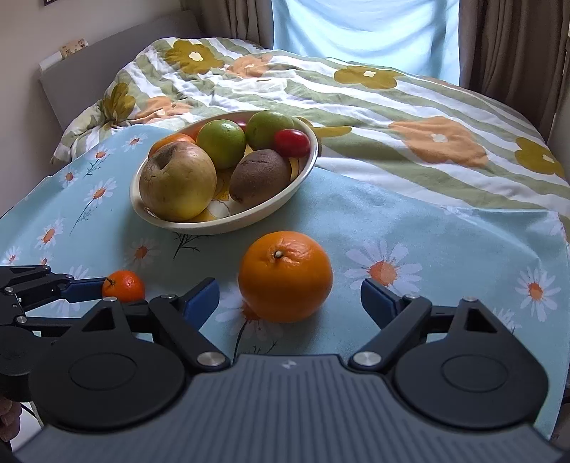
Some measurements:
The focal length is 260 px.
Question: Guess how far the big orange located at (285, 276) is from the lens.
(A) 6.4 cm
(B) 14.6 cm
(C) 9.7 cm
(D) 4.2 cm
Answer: B

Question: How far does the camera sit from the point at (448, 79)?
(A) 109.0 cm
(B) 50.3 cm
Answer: A

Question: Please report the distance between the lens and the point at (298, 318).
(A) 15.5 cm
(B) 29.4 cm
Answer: A

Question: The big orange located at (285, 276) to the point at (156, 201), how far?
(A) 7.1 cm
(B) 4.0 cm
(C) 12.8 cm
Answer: C

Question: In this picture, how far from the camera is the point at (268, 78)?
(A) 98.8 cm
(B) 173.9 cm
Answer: A

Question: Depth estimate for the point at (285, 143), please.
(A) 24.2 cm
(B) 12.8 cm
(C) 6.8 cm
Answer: A

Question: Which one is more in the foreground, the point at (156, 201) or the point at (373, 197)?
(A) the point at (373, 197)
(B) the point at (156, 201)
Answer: B

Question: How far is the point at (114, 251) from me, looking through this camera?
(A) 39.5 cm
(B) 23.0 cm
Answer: B

